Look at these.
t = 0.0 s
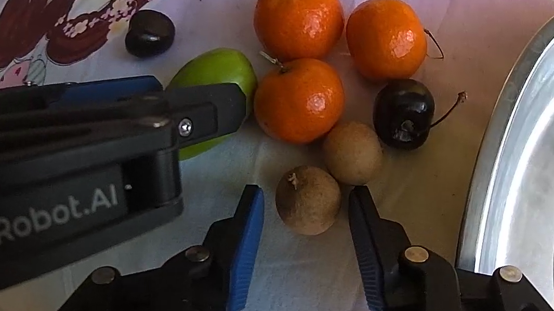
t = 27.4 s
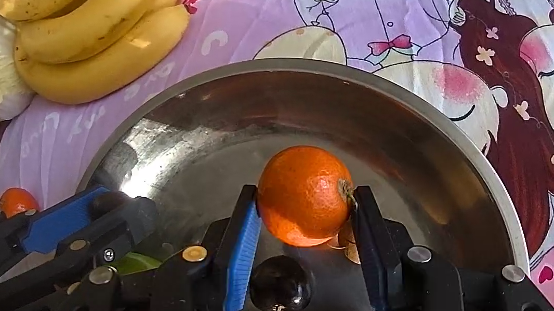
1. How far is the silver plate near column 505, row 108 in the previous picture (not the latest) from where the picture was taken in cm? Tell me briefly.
The depth is 9.4 centimeters.
